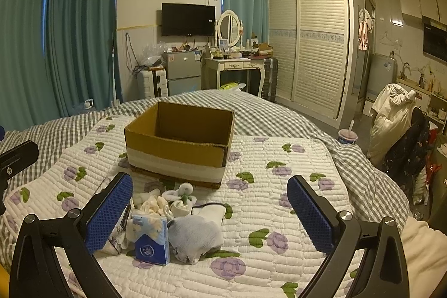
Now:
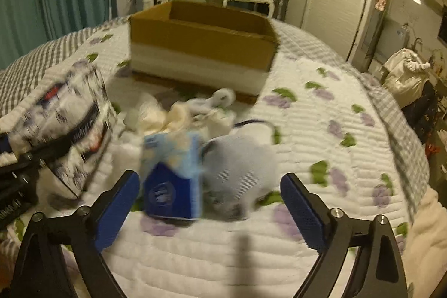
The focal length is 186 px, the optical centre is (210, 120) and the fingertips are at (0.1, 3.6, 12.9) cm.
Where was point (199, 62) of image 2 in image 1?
[173, 163]
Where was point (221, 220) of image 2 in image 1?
[178, 264]
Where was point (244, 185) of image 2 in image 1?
[190, 245]
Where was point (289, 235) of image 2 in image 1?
[221, 276]
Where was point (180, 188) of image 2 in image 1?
[158, 249]
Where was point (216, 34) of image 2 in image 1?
[181, 145]
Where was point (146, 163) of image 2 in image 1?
[136, 232]
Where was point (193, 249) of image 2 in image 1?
[159, 276]
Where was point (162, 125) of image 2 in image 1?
[148, 207]
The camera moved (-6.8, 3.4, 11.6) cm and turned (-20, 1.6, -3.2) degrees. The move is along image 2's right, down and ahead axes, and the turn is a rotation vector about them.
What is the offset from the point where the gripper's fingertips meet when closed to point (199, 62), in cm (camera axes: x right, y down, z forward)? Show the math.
In image 1: (173, 163)
Lens distortion: too large to triangulate
Depth: about 24.9 cm
Right of the camera: about -1.5 cm
Down from the camera: about -8.2 cm
From the fingertips = (right, down, depth) - fingertips = (-1.5, -8.2, 24.9) - (0.1, 3.6, 12.9) = (-1.6, -11.8, 12.0) cm
Between the fingers? no
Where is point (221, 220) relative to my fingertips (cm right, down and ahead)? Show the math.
In image 1: (178, 264)
Lens distortion: too large to triangulate
Depth: about 13.9 cm
Right of the camera: about 1.0 cm
Down from the camera: about 8.4 cm
From the fingertips = (right, down, depth) - fingertips = (1.0, 8.4, 13.9) - (0.1, 3.6, 12.9) = (0.9, 4.8, 1.0) cm
Between the fingers? no
